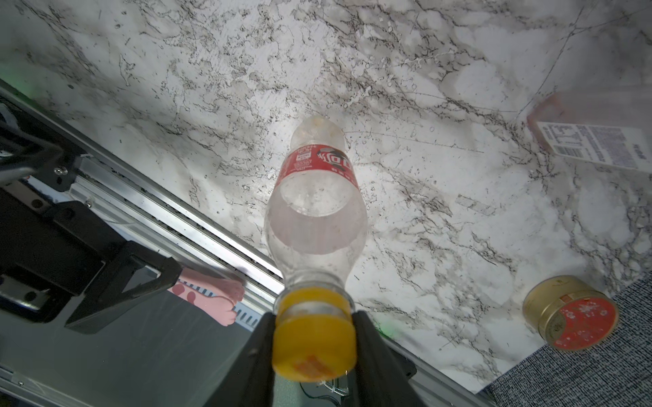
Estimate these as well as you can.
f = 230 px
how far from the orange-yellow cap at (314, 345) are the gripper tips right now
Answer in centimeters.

2.7 cm

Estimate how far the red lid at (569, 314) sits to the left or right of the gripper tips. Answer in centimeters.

Right: 34.9 cm

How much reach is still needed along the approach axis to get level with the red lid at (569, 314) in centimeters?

15.6 cm

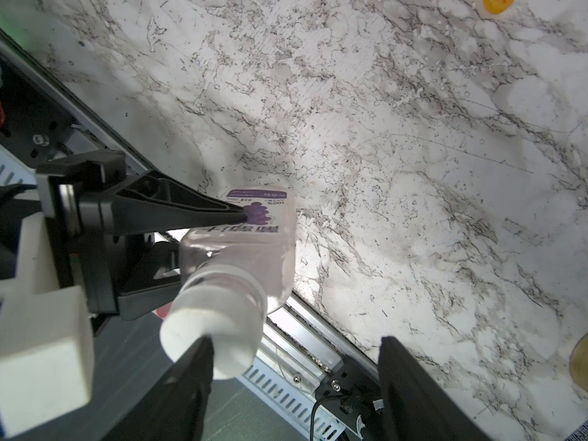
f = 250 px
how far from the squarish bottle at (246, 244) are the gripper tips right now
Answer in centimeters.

7.8 cm

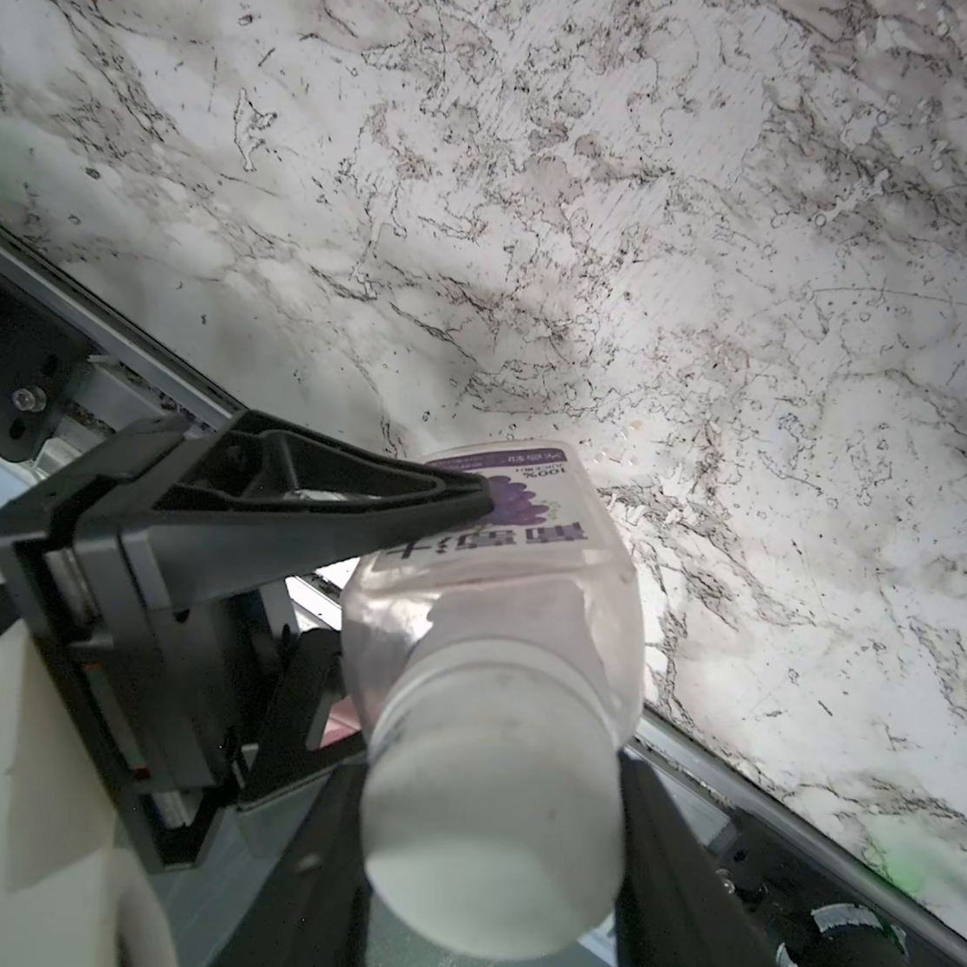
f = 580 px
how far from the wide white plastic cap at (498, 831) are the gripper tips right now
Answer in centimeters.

2.0 cm

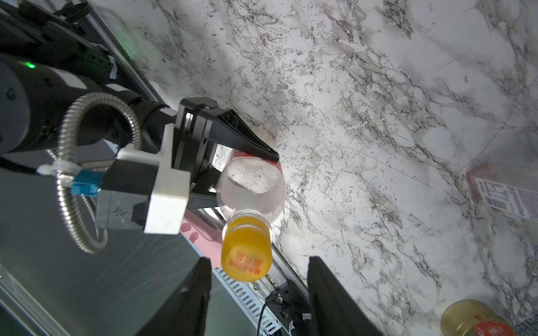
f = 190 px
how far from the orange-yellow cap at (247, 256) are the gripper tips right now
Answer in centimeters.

1.0 cm

